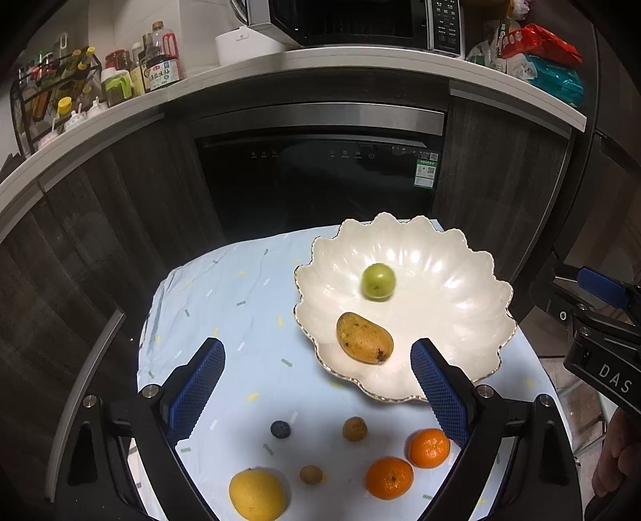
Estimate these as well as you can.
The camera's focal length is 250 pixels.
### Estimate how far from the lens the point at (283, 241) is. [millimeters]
443 mm

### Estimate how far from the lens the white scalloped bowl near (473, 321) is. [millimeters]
282 mm

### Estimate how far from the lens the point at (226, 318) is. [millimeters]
335 mm

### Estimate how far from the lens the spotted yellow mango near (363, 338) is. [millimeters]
258 mm

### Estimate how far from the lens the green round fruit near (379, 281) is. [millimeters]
316 mm

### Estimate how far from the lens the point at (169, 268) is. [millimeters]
580 mm

